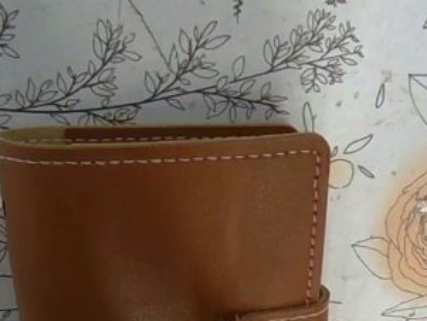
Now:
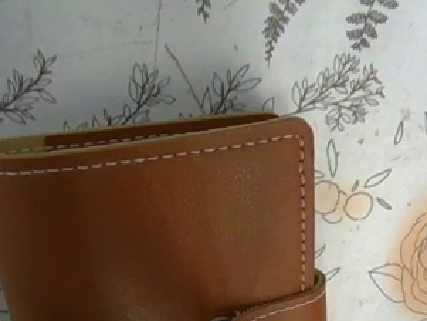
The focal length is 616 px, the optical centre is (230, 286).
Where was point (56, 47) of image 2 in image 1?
[17, 1]
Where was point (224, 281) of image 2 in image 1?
moved
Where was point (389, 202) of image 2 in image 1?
[371, 170]
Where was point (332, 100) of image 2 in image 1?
[306, 59]
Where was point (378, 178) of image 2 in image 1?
[358, 144]
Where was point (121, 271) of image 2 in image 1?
moved
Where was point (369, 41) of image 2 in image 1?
out of view
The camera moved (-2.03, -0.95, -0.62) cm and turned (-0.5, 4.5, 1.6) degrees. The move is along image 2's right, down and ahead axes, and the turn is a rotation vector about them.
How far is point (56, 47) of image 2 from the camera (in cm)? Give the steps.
In image 1: (17, 1)
Lens distortion: small
Corrected for the turn = (17, 1) rotated by (0.5, -4.5, -1.6) degrees = (-48, -8)
Disparity in x = -48 - 56 = -104 px
Pixels from centre = -48 - 230 = -278 px
Depth = (focal length × move right - pixels from centre × move ahead) / disparity = (616 × (-2.03) - (-278) × (-0.62)) / (-104) = (-1250.48 - 172.36) / (-104) = -1422.84 / (-104) = 13.7 cm
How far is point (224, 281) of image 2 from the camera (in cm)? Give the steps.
In image 1: it moved, so can't triangulate
Estimated depth ≈ 14.9 cm
